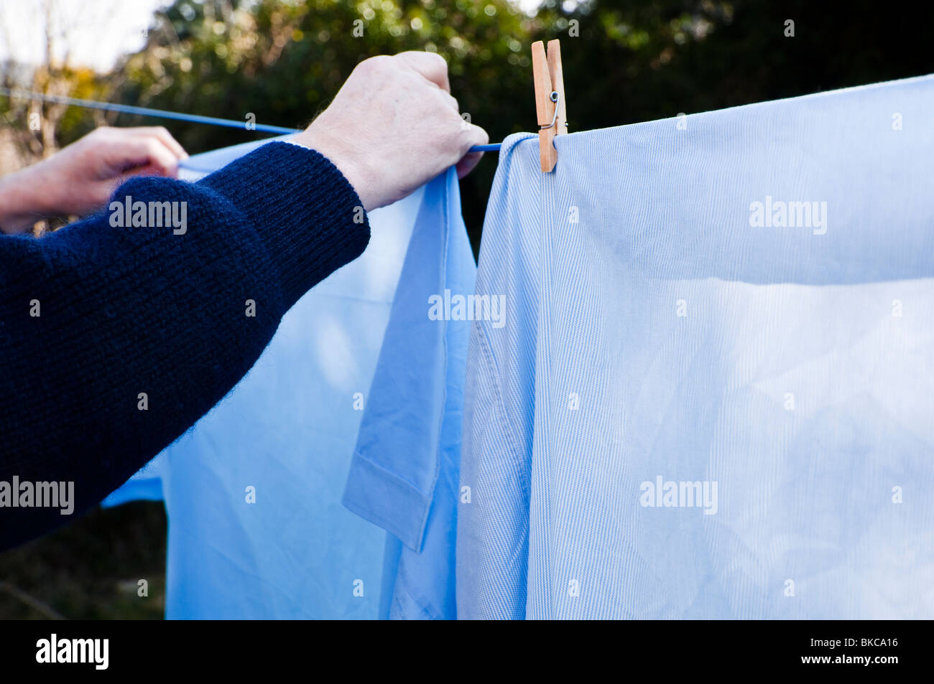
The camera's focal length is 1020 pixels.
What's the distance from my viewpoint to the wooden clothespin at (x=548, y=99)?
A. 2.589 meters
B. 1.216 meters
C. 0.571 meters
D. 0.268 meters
C

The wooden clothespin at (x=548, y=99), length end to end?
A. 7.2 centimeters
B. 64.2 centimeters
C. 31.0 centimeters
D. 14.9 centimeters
A

